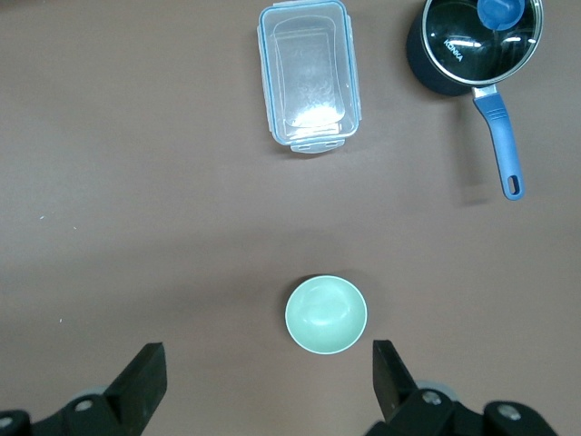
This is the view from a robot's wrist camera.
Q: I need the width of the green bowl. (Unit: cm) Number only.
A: 13.7
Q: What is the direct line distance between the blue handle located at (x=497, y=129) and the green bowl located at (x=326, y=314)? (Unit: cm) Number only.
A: 39.8
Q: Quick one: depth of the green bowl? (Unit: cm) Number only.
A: 61.7
